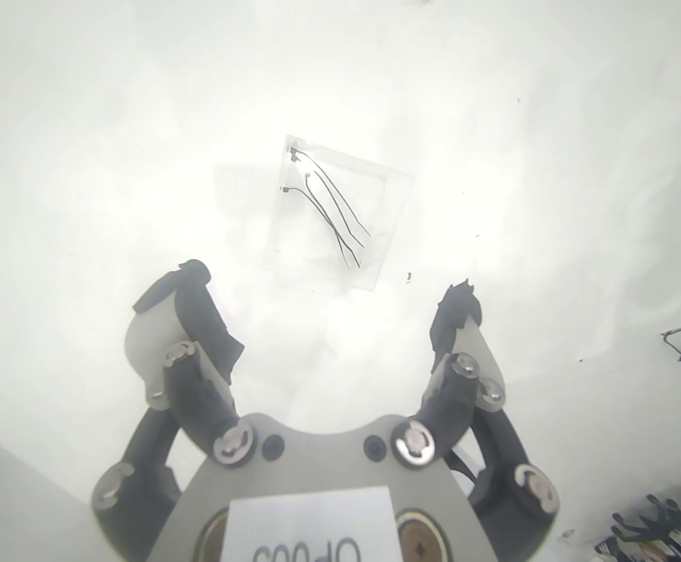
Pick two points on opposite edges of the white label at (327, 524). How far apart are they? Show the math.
Real span ≈ 3.4 cm
Edges: (227, 524), (395, 524)
Span in the image = 395 − 227 = 168 px
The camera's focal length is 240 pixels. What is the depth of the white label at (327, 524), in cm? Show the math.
Depth = focal length × real span ÷ span in the image = 240 × 3.4 ÷ 168 = 4.9 cm
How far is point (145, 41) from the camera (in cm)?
16.0
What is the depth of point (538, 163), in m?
0.22
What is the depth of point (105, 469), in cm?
29.3
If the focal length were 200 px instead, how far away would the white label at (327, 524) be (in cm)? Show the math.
Depth = focal length × real span ÷ span in the image = 200 × 3.4 ÷ 168 = 4.0 cm
